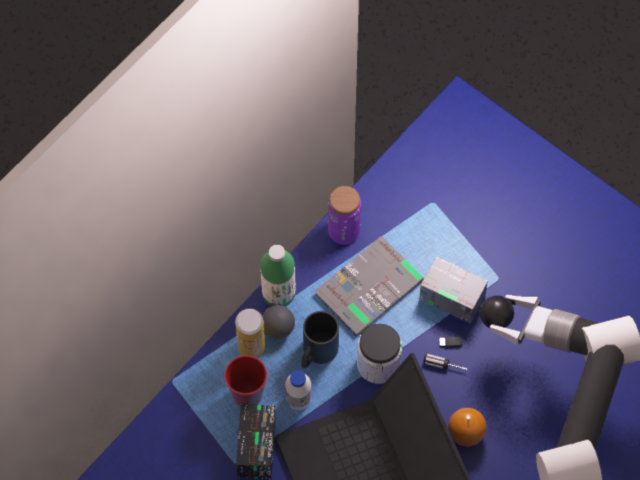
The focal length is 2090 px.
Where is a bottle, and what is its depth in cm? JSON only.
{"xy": [298, 390], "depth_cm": 398.8}
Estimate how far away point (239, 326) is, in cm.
399.6
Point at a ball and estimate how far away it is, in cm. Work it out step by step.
Location: (278, 322)
Edges: (278, 305), (278, 338)
Span in the image = 338 - 305 = 33 px
Real span ≈ 6.4 cm
Distance = focal length · real span / span in the image = 2090 · 6.4 / 33 = 405.3 cm
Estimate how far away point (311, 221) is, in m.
5.172
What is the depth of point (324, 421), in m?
4.045
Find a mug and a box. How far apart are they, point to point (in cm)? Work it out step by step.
Mug: pixel (320, 338), depth ≈ 412.6 cm
Box: pixel (256, 441), depth ≈ 395.9 cm
Gap across the image ≈ 22.3 cm
Depth gap = 412.6 - 395.9 = 16.7 cm
Straight-line distance = √(gap across the image² + depth gap²) = √(22.3² + 16.7²) = 27.9 cm
